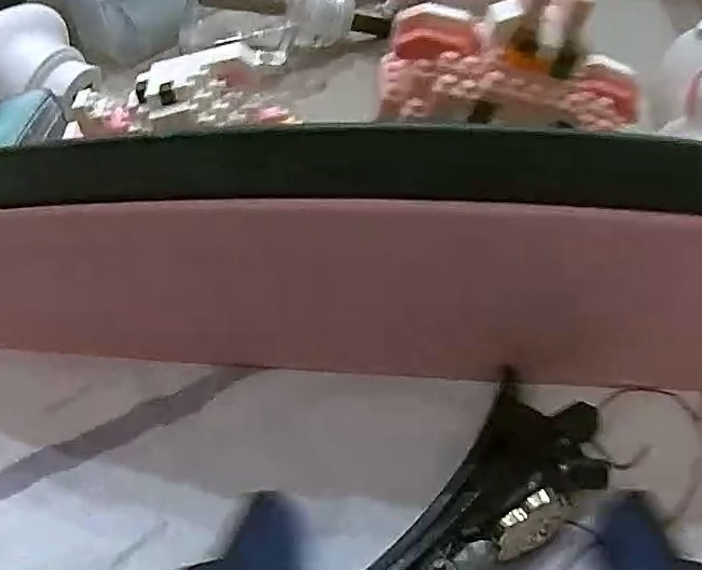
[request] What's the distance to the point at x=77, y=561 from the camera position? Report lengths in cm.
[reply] 11.6 centimetres
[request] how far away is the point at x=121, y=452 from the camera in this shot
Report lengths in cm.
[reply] 13.3 centimetres
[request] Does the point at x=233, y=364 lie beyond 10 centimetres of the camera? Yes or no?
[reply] yes
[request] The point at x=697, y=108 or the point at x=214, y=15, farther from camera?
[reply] the point at x=214, y=15
